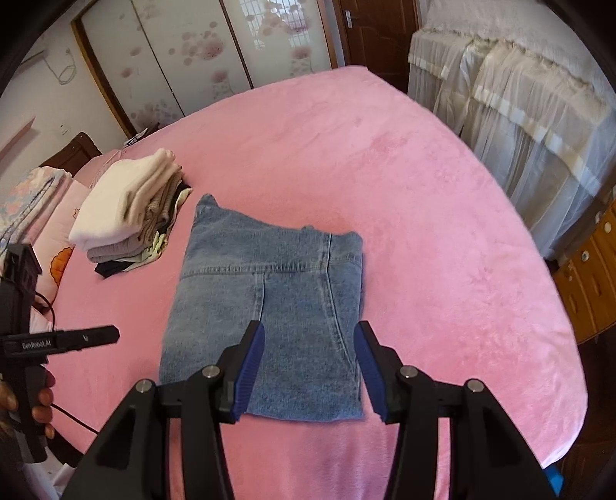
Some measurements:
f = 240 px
> What is the true 3D distance from the spot at (467, 385) to the spot at (311, 304)?
23.2 centimeters
> Find which of the spot at (406, 211) and the spot at (282, 93) lies farther from the camera.
the spot at (282, 93)
> Which is the closer of the two, the spot at (467, 385) or the spot at (311, 304)?
the spot at (467, 385)
> depth of the spot at (449, 140)
45.2 centimeters
> I'm trying to tell which is farther from the camera, the spot at (270, 211) or the spot at (462, 112).
the spot at (462, 112)
> How far would I have to move to get from the spot at (282, 93) to the spot at (462, 112) in a straight line?
90.3 centimeters
